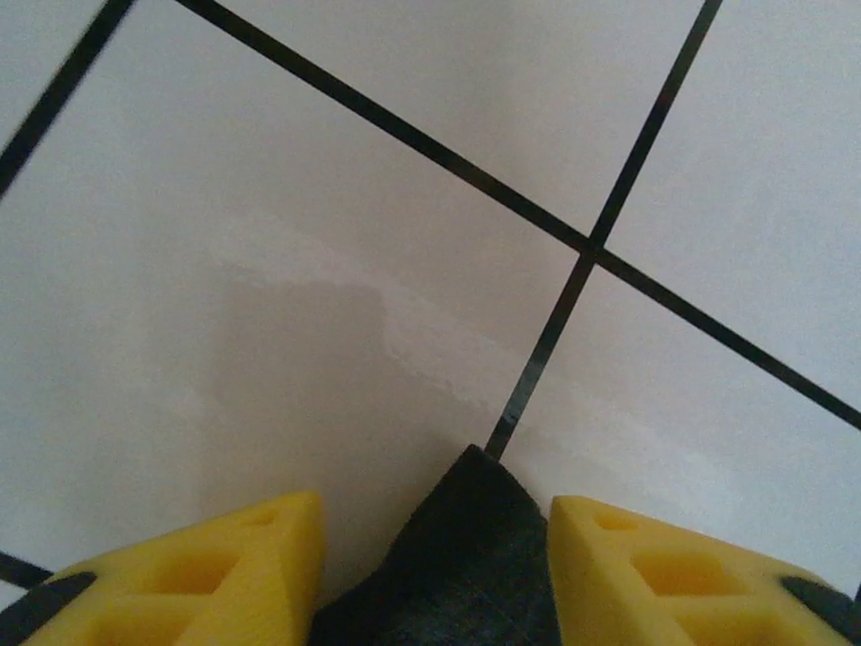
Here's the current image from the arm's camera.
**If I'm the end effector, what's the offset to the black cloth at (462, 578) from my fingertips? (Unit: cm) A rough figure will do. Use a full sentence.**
The fingertips will meet the black cloth at (462, 578) after a gripper-frame move of 0 centimeters right, 0 centimeters down and 1 centimeter back.

